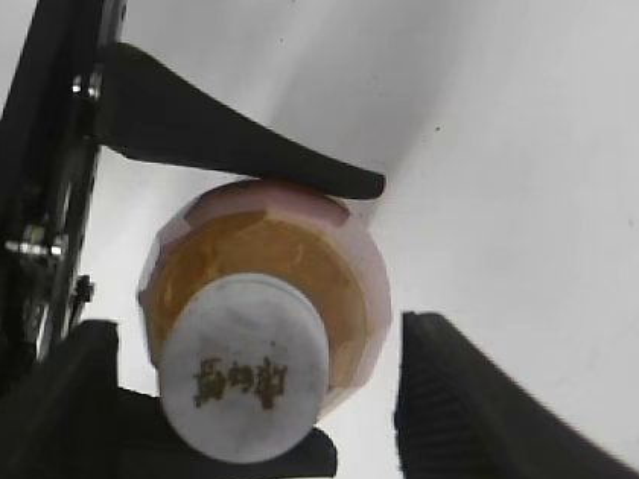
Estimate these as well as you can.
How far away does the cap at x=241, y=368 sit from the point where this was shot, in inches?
5.0
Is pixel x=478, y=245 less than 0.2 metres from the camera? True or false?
false
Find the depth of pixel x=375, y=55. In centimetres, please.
33.3
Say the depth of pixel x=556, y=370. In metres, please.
0.356
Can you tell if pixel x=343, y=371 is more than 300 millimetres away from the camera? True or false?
false
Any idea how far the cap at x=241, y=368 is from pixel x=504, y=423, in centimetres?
5.3
